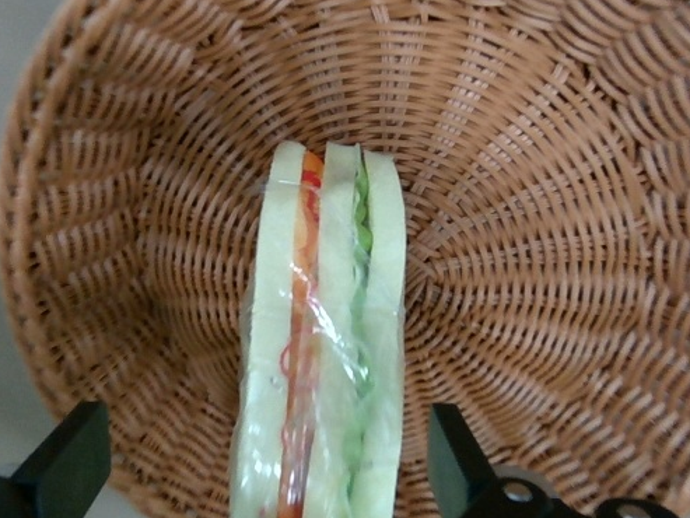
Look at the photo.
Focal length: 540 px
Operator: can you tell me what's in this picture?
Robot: a plastic-wrapped sandwich with red and green fillings sits in a brown wicker basket, with two dark gripper fingers at the bottom edge.
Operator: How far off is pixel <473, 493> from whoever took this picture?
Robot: approximately 11.4 cm
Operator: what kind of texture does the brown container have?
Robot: a woven wicker texture
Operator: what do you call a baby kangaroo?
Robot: a joey
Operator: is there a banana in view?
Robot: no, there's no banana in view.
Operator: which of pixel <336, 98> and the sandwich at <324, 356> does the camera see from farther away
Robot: pixel <336, 98>
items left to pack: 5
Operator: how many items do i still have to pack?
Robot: you still have 5 items to pack.
